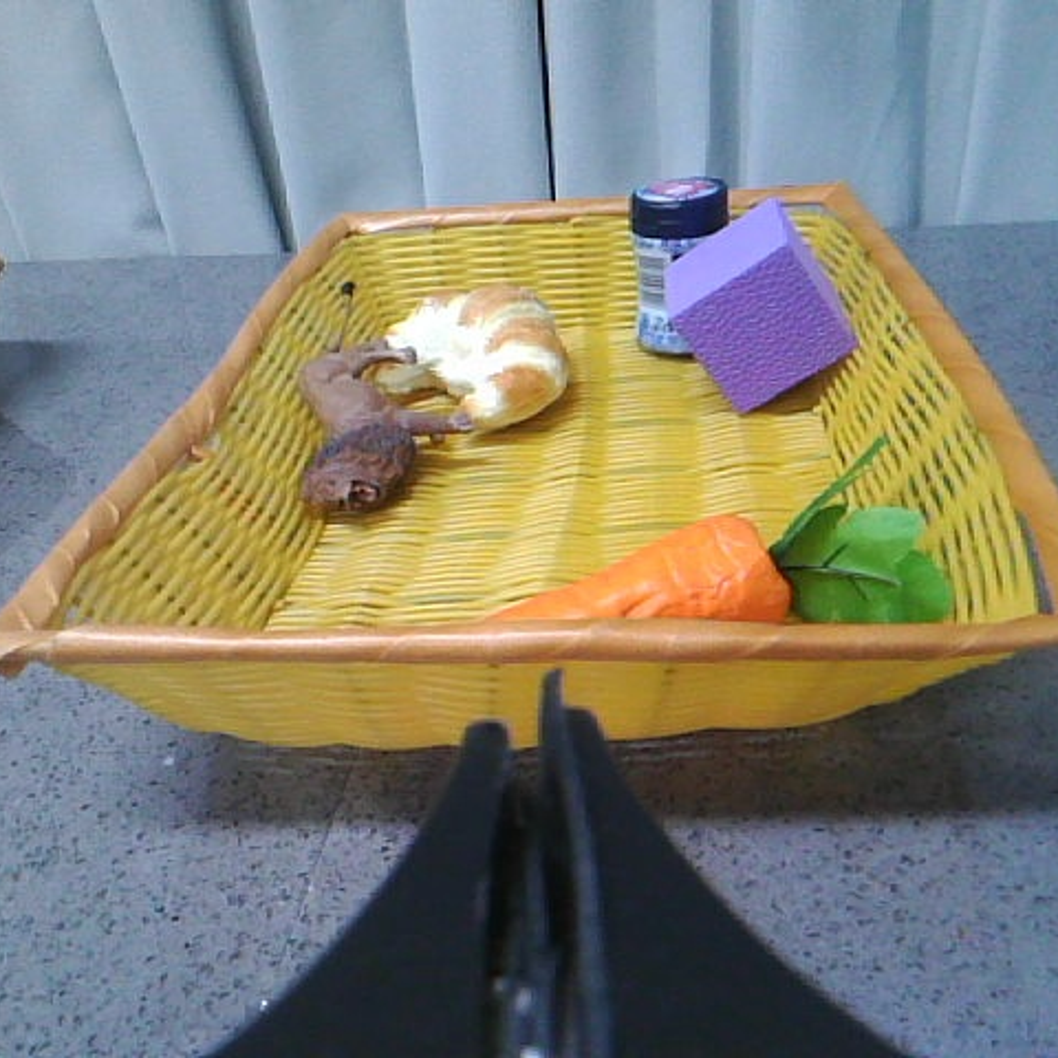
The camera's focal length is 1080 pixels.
Two claims: the carrot @ column 664, row 578 is to the left of the brown toy animal @ column 355, row 433, or the carrot @ column 664, row 578 is to the right of the brown toy animal @ column 355, row 433, from the camera's view. Which direction appears in the false claim: right or left?
a. right b. left
b. left
If this photo were turned upside down, would the dark-capped jar @ column 671, row 250 show up to the left or right of the brown toy animal @ column 355, row 433?
a. right b. left
b. left
If every pixel's y were replaced by height minus y, which side would the purple block @ column 759, row 300 land on, right or left?
a. right b. left
a. right
